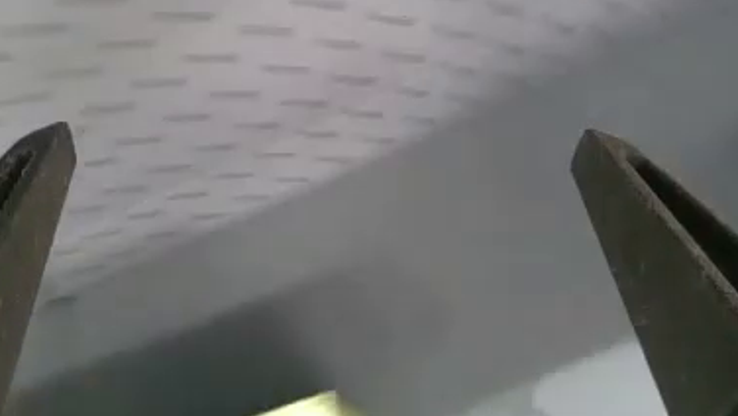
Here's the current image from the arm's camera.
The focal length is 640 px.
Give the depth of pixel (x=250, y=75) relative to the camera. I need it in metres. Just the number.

0.276

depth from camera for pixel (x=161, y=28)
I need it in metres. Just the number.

0.238

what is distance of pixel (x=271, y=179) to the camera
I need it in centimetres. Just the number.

34.0

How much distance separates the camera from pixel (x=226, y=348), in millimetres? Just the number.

323

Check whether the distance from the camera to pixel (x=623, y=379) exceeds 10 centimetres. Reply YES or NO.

YES

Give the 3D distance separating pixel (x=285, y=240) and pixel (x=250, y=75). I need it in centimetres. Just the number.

10.3

